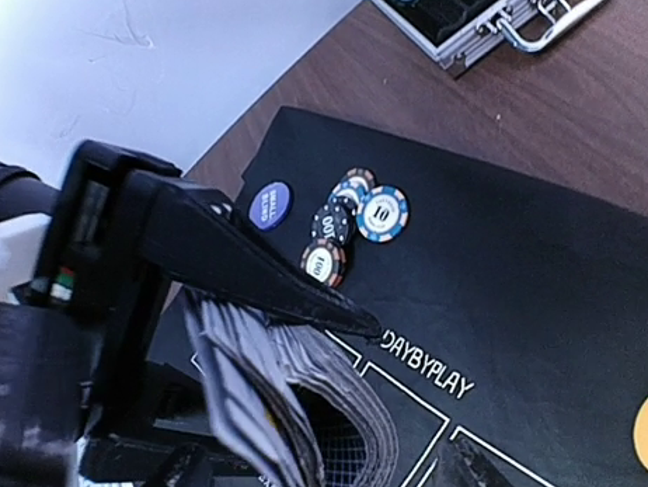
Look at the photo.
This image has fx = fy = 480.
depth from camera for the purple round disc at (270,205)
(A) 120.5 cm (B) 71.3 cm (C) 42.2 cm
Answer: C
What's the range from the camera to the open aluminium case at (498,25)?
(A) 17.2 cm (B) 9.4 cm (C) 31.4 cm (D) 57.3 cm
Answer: C
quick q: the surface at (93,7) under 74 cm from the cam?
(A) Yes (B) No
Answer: A
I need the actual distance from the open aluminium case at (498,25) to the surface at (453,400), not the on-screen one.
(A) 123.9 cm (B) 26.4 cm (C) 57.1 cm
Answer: B
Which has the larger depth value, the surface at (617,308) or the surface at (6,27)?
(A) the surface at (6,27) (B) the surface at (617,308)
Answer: A
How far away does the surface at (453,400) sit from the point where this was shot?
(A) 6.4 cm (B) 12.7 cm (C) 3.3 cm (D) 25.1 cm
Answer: D
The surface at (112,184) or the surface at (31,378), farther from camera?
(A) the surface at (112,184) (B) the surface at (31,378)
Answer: A
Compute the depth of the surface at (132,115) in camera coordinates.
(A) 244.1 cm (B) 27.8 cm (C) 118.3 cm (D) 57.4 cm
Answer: D
